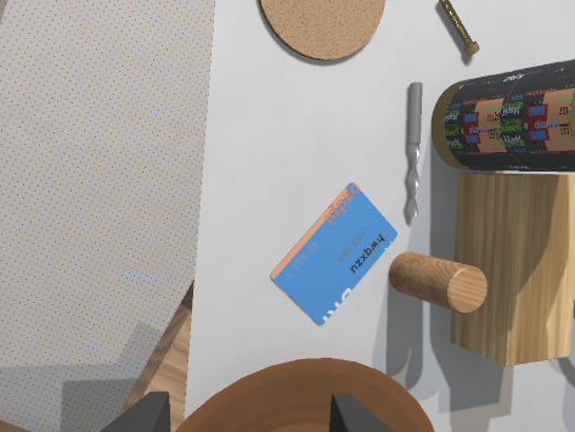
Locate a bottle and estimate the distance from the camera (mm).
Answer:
[548, 117], 326 mm

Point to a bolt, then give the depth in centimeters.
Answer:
[460,27], 41.3 centimeters

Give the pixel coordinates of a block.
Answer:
(519, 263)

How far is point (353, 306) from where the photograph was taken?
15.98 inches

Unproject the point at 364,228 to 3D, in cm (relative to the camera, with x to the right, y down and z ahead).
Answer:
(5.2, 0.9, 40.3)

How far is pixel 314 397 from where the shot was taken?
0.387m

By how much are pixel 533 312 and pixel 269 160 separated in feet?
0.667

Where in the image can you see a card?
(334, 254)

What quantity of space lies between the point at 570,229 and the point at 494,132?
0.315ft

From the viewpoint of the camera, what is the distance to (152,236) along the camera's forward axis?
116.5 cm

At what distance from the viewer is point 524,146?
34.8cm

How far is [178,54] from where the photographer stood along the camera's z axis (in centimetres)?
115.7

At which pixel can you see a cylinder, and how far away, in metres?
(439, 281), 0.364 metres

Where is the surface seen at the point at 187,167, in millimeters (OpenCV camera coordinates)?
(-204, -99, 1183)

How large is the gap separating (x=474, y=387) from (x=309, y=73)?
0.893 ft

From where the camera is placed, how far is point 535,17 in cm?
44.7

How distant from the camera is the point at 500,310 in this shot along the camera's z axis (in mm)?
395

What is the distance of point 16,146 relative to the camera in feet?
3.448
